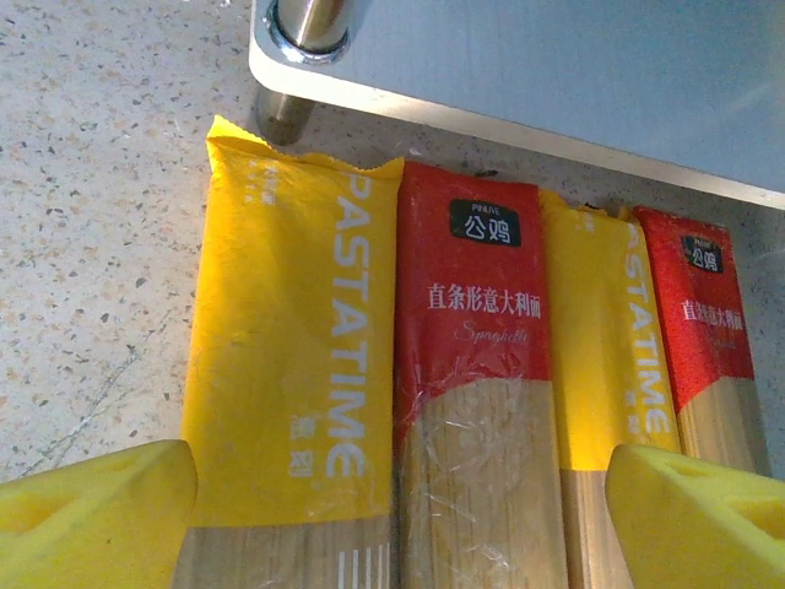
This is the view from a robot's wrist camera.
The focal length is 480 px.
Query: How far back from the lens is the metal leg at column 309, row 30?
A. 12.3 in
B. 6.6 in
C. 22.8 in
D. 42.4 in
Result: B
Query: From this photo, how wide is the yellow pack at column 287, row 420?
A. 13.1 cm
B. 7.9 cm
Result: B
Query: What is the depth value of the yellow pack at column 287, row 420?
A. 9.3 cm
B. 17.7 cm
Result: B
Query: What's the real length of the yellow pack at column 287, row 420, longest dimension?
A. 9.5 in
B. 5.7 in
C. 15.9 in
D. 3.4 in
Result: B
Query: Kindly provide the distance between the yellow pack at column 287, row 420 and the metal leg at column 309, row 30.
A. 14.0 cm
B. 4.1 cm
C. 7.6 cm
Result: A
